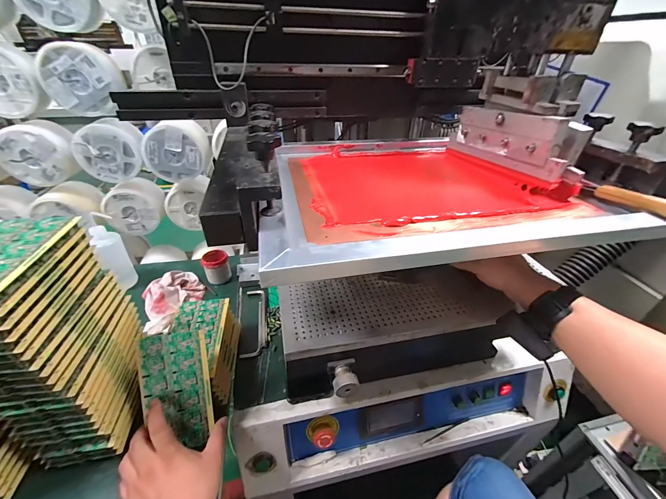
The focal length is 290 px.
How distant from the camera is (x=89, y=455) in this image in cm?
41.6

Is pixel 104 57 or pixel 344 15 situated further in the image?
pixel 104 57

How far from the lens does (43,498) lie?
15.63 inches

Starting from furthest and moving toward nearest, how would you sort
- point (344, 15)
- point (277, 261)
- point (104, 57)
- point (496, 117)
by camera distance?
1. point (104, 57)
2. point (344, 15)
3. point (496, 117)
4. point (277, 261)

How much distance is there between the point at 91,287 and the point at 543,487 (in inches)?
43.99

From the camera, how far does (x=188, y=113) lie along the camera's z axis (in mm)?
571

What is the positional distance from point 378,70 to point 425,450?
79.3 cm

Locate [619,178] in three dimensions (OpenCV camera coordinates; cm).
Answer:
(41.8, -10.4, 41.9)

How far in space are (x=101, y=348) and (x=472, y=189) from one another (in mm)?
614

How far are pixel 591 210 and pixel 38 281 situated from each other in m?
0.697

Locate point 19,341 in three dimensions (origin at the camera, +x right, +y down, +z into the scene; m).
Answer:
(-0.326, 0.096, 0.299)

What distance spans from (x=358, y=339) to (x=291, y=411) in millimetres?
217

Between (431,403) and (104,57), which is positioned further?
(104,57)

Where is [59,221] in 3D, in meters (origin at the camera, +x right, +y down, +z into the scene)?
(-0.375, -0.038, 0.394)

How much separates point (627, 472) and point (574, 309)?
0.521 metres

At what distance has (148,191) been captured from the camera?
1.066 metres

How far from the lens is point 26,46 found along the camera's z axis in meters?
0.791

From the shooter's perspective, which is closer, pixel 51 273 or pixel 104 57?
pixel 51 273

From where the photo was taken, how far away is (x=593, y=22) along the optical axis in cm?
35.4

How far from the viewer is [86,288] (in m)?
0.408

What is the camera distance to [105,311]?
1.429 feet

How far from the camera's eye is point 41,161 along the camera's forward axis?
89.7cm

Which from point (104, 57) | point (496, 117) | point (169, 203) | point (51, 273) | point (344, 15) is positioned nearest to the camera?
point (51, 273)
